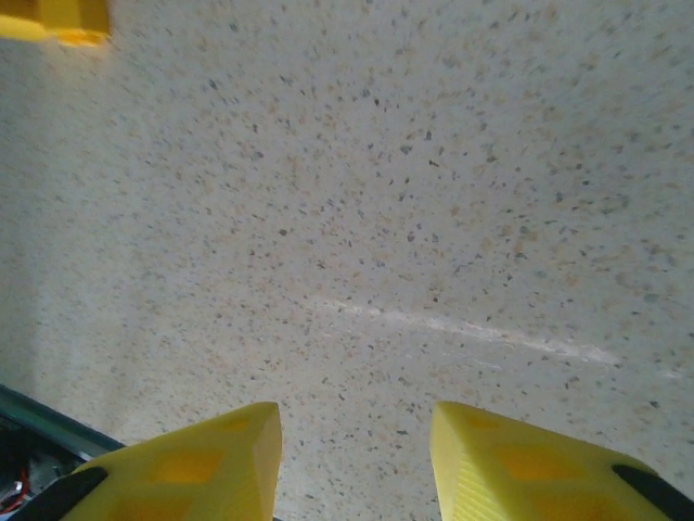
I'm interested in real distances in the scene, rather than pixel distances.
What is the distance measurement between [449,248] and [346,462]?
5.25 inches

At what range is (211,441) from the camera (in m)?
0.072

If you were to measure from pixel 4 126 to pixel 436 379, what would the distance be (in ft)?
1.037

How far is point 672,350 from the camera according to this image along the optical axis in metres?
0.141

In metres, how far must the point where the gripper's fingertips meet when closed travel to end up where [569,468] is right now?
0.044

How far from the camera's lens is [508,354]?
167 millimetres

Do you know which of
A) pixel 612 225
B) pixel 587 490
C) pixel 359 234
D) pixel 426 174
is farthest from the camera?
pixel 359 234

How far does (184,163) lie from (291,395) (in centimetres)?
13.4

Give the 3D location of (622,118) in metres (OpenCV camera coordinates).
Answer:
(0.084, -0.045, 0.129)

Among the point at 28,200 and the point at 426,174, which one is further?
the point at 28,200

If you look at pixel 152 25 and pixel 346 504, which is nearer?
pixel 152 25

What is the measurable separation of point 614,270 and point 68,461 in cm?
45.9

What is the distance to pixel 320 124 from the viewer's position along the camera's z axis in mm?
175

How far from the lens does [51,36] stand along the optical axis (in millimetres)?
233

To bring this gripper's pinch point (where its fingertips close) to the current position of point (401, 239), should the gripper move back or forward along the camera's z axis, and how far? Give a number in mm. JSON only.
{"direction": "forward", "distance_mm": 81}

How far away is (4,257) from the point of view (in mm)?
331

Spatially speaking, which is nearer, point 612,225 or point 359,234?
point 612,225

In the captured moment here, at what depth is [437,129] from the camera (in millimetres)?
155

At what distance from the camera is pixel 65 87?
24.0cm

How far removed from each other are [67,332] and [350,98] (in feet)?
0.948

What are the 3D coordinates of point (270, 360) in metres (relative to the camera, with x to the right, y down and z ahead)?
(-0.042, 0.052, 0.229)

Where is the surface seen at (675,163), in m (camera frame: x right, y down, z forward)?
(0.098, -0.031, 0.126)

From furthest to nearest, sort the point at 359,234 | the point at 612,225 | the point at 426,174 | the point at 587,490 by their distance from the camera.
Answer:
the point at 359,234, the point at 426,174, the point at 612,225, the point at 587,490

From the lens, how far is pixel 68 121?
0.248 metres

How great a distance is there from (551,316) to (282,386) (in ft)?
0.465

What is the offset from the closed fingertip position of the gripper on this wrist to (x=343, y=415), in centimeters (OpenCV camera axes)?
(-0.4, 4.2, 12.3)

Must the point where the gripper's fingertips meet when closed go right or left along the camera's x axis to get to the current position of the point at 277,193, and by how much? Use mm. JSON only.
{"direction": "left", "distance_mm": 34}
